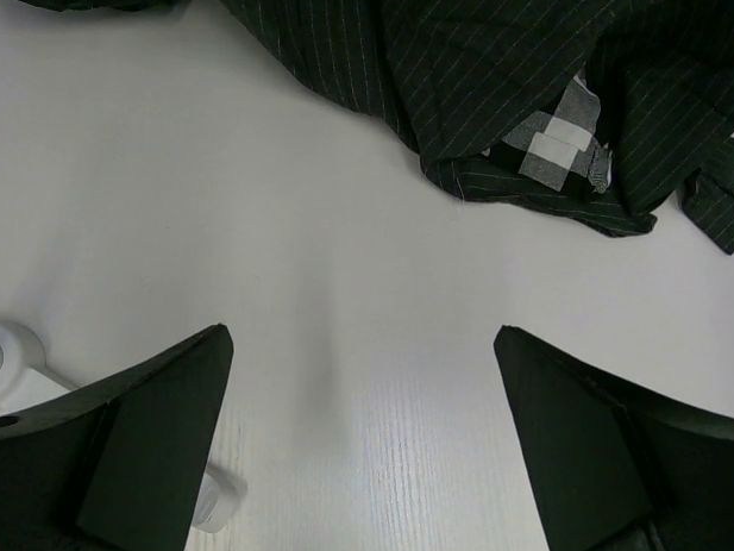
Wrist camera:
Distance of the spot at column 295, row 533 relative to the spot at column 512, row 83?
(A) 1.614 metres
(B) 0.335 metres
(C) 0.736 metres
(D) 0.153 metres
B
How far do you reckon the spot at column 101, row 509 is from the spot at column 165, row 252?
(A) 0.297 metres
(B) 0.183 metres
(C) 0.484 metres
A
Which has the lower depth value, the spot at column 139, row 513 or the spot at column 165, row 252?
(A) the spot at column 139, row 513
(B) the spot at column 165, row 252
A
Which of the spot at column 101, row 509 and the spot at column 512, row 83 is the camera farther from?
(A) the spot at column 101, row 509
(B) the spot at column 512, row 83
B
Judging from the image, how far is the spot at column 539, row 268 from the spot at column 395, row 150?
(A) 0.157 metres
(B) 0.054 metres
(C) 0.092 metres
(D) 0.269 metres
A
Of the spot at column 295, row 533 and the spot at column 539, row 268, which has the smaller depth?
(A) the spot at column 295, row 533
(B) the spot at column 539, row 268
A
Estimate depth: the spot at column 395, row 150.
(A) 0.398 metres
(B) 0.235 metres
A
